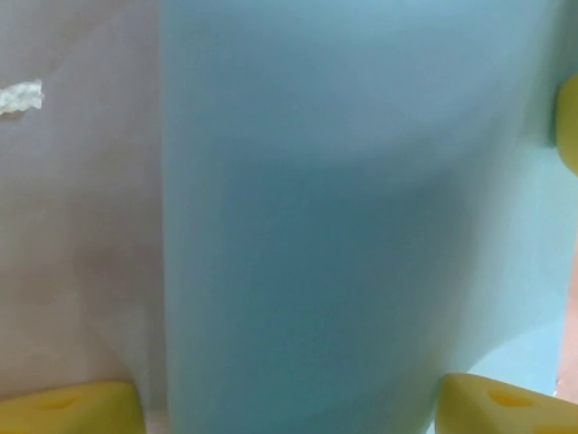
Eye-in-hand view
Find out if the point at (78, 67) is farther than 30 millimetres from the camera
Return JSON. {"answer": true}
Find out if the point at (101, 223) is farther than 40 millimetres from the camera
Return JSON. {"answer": true}
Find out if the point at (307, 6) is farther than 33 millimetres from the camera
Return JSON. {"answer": true}
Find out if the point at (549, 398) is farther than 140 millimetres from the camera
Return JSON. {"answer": false}
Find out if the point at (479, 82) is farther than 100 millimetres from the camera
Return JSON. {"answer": false}
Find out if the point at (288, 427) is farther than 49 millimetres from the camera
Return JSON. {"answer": true}
